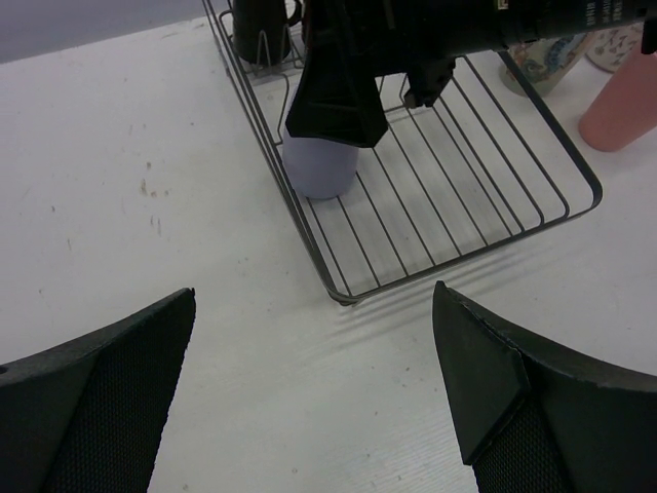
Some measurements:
Prompt: On the screen, to get to the dish rack at (455, 185), which vertical direction does the black mug need to take? Format: JSON
Response: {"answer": "down"}

Prompt: Could you work out how the dish rack at (455, 185) must move to reach the lavender tumbler at (320, 166), in terms of the camera's left/right, up/down and forward/back? [mm] A rough figure will do. Count left and down and forward as positive. Format: JSON
Response: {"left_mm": 149, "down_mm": -2, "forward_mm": -92}

Prompt: Looking at this wrist camera image, in which direction, left or right, would the black mug have to be shifted to sit in line with the gripper? Format: JSON
Response: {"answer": "right"}

